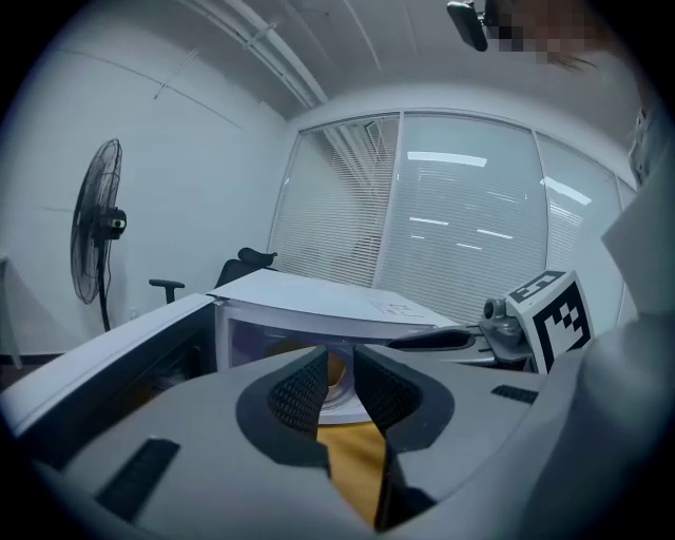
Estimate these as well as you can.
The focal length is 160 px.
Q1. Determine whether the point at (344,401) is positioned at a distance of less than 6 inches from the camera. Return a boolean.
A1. false

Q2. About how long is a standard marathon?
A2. About 42 kilometres.

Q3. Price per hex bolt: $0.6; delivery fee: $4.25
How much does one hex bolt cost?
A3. One hex bolt costs $0.6.

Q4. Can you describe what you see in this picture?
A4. I see a white-walled room through a wide, round view, with gripper jaws in front, an open white box-like object beyond them, a standing fan on the left, and large glass panels with blinds at the back.

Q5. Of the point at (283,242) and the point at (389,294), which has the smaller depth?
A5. the point at (389,294)

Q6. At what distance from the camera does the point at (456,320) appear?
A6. 30.5 inches

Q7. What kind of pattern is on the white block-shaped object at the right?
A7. It has a black-and-white pattern of squares, like a printed marker code.

